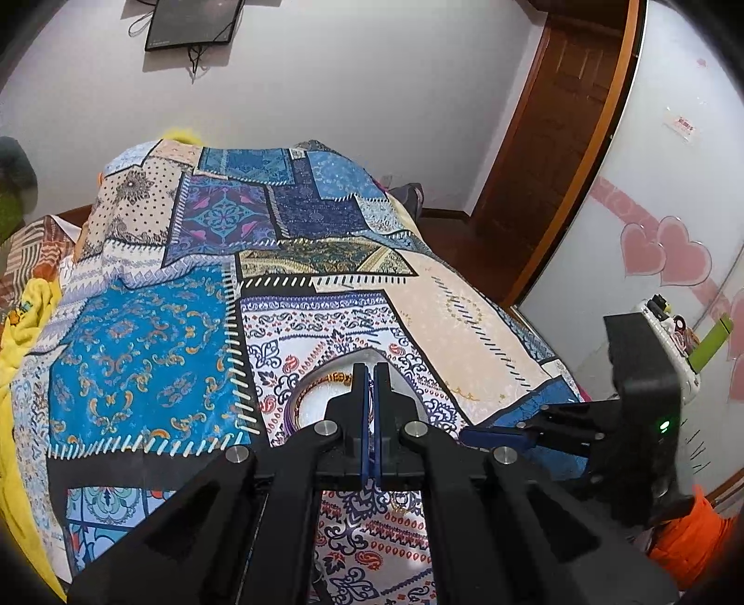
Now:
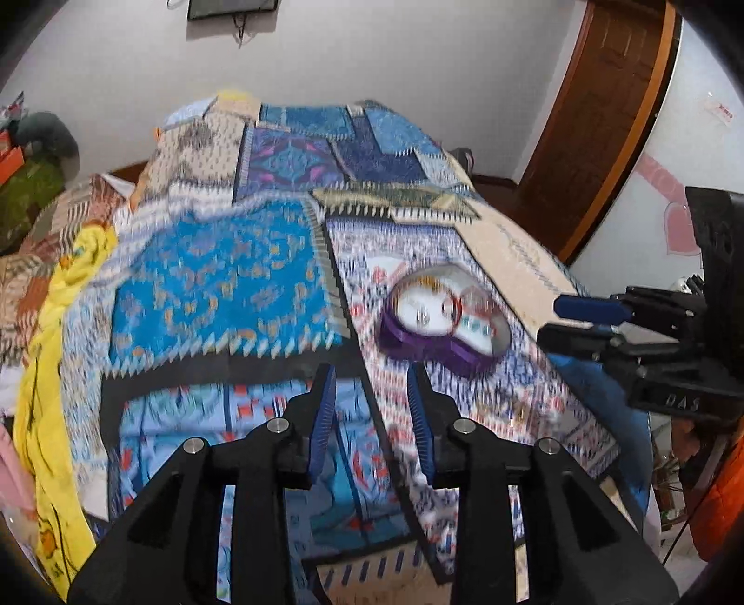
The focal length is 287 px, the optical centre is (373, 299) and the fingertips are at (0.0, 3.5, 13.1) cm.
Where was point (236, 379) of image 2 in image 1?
[152, 483]
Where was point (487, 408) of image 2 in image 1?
[402, 508]
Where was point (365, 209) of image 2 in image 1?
[284, 279]
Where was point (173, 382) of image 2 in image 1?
[101, 481]
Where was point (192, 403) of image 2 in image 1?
[118, 501]
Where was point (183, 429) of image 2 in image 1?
[113, 525]
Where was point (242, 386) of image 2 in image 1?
[158, 492]
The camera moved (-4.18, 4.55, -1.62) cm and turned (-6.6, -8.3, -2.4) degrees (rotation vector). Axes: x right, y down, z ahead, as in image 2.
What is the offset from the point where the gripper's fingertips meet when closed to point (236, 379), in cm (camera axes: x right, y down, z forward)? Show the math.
In image 1: (152, 483)
Lens distortion: too large to triangulate
Depth by eye ~ 16.3 cm
Right of the camera ~ -8.7 cm
Down from the camera ~ 5.1 cm
Offset = (right, down, depth) - fingertips = (-8.7, 5.1, 16.3) - (0.0, 3.5, 13.1) = (-8.7, 1.6, 3.2) cm
If I closed now, would that point be between the fingertips? no
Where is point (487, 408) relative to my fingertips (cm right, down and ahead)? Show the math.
In image 1: (402, 508)
Lens distortion: too large to triangulate
Depth by eye ~ 18.7 cm
Right of the camera ~ 8.4 cm
Down from the camera ~ 8.0 cm
Offset = (right, down, depth) - fingertips = (8.4, 8.0, 18.7) - (0.0, 3.5, 13.1) = (8.4, 4.5, 5.6) cm
If I closed now, would that point be between the fingertips? no
